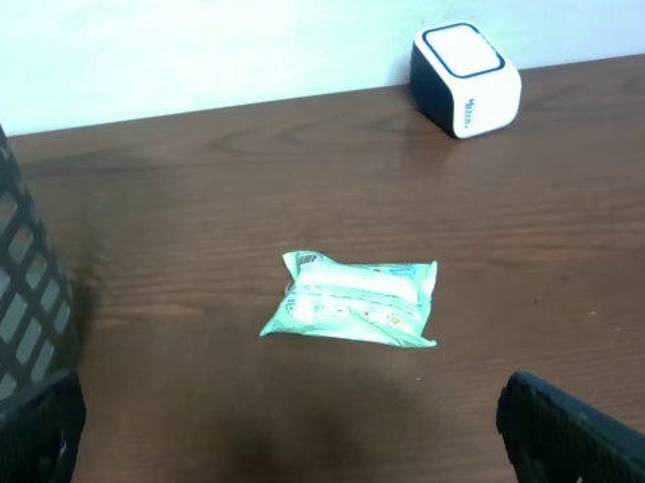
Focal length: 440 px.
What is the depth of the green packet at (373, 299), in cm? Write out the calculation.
Real size ≈ 10.8 cm
Edge pixels: (287, 293), (430, 304)
Size in pixels = √((430 − 287)² + (304 − 293)²) = 143 px
Depth = focal length × real size ÷ size in pixels = 440 × 10.8 ÷ 143 = 33.2 cm
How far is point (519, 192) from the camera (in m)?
0.420
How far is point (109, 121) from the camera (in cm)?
58.8
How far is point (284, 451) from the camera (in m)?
0.267
